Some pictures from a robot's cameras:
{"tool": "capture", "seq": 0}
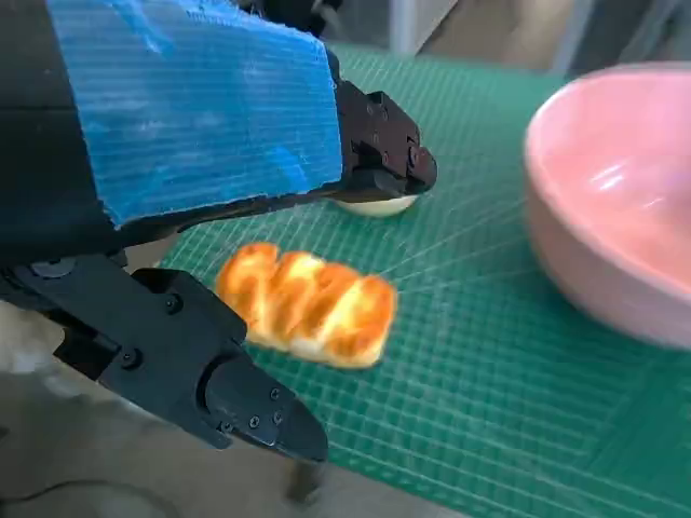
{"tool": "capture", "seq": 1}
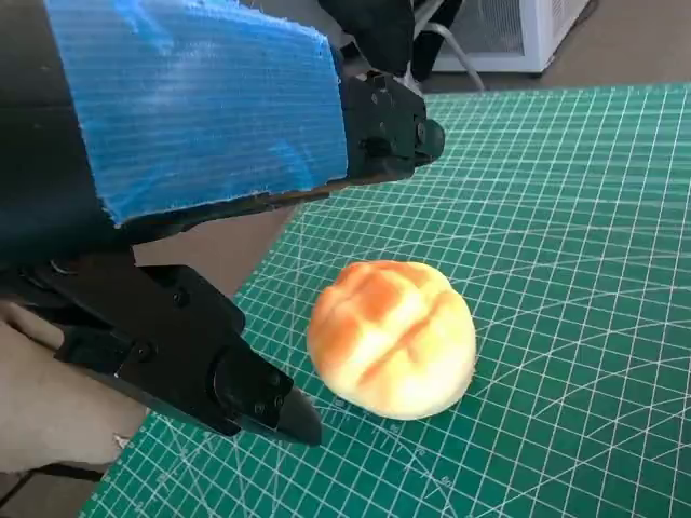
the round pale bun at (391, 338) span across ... 7.4 centimetres
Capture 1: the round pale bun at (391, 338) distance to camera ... 17.4 centimetres
